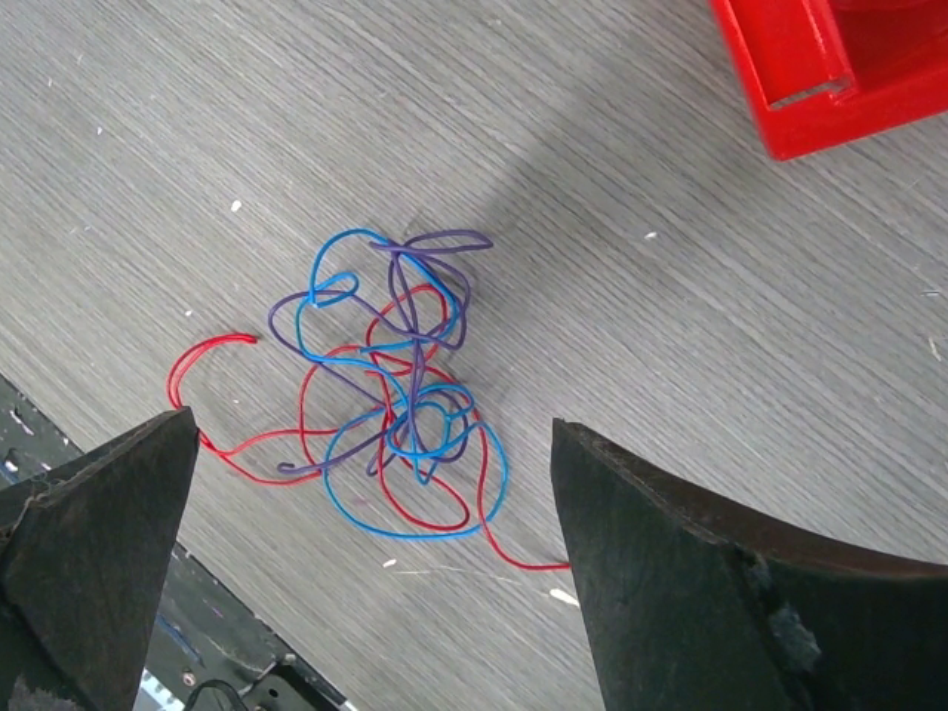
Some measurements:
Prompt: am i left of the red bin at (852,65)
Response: yes

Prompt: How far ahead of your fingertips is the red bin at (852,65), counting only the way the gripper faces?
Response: 76 millimetres

